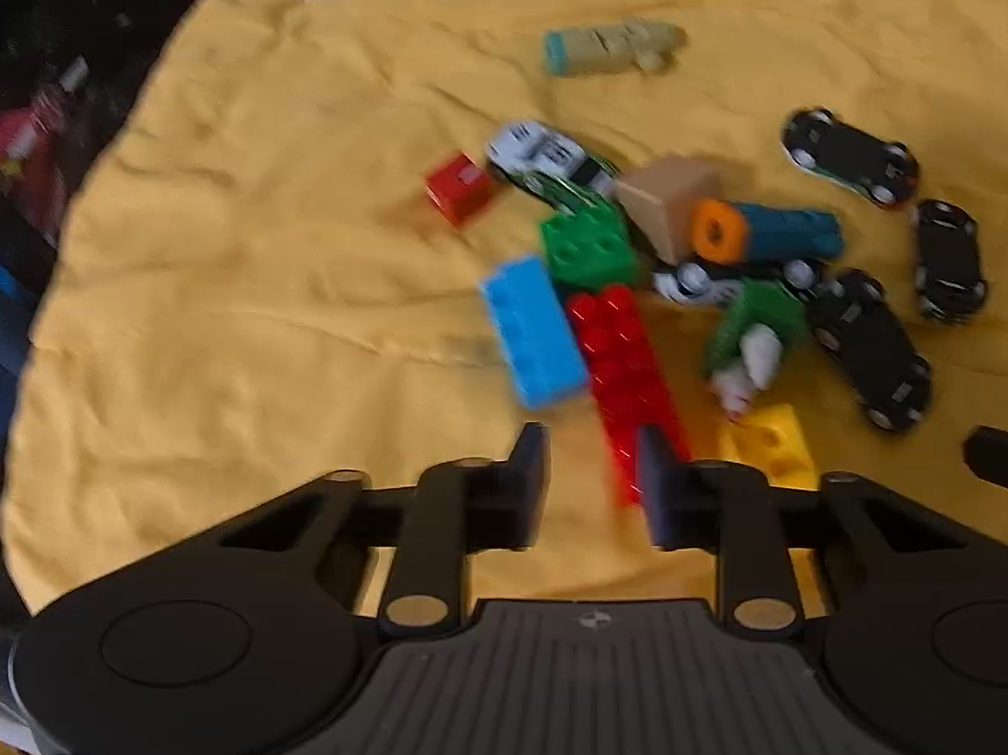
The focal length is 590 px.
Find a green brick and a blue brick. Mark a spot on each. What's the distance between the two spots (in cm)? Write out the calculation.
Green brick: at (590, 241), depth ≈ 21.1 cm
Blue brick: at (531, 340), depth ≈ 19.0 cm
Gap in the image plane ≈ 3.9 cm
Depth gap = 21.1 - 19.0 = 2.1 cm
Total distance = √(gap in the image plane² + depth gap²) = √(3.9² + 2.1²) = 4.4 cm
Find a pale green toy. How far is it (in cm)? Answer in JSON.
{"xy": [614, 48], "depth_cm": 25.7}
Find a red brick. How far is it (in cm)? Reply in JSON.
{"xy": [630, 368], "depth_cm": 19.0}
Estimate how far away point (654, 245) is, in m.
0.222
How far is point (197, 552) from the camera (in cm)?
6.2
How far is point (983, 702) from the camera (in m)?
0.039
